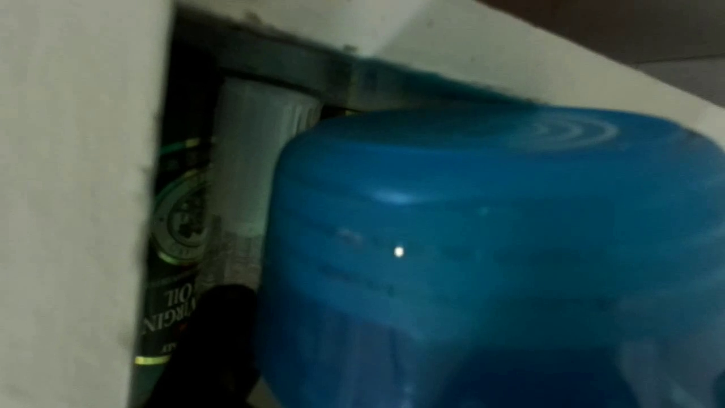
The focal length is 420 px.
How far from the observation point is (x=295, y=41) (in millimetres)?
91

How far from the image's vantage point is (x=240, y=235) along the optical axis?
0.635 feet

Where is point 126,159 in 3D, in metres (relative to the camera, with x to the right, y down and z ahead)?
(-0.035, -0.007, 0.060)

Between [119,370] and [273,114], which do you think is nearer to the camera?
[119,370]

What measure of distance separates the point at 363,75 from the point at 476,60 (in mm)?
31

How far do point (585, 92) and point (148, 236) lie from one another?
13.7 cm

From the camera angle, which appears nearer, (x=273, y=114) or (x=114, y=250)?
(x=114, y=250)

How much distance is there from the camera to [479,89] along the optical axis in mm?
117

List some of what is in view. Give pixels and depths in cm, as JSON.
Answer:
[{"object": "post", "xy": [73, 204], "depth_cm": 5.8}]

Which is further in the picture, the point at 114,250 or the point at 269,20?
the point at 269,20

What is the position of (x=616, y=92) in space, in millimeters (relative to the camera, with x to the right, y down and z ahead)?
(89, -40, 147)

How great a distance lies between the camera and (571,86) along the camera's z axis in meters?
0.134

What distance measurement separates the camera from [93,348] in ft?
0.210

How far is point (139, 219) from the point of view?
0.063 m

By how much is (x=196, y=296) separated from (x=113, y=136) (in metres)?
0.109

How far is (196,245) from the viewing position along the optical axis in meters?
0.146

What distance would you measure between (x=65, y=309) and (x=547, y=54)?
133 mm

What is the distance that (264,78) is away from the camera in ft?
0.555
